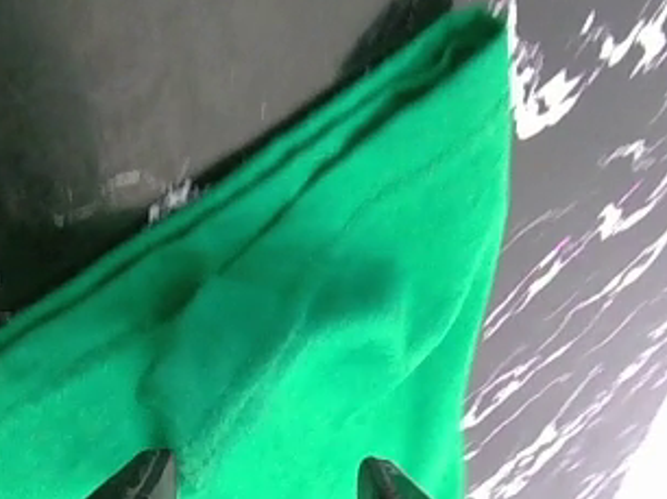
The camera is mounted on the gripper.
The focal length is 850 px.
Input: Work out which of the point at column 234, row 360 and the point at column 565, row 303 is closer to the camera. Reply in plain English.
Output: That would be the point at column 234, row 360.
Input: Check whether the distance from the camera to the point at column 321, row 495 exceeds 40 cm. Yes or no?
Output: No.
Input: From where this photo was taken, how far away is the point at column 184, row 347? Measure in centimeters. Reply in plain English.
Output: It's about 16.0 cm away.
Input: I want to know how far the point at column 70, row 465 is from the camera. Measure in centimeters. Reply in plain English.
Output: Depth: 16.5 cm.
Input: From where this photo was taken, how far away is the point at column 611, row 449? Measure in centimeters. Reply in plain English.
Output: Close to 61.6 cm.
